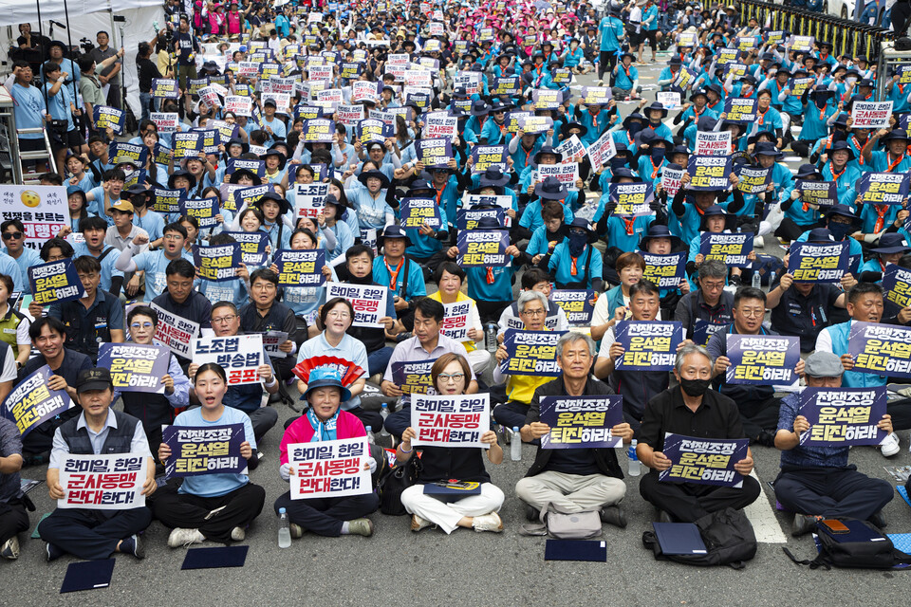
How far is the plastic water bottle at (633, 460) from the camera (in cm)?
851.6
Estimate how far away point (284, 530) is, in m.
7.418
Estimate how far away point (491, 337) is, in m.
11.711
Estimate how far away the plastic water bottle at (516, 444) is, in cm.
884.4
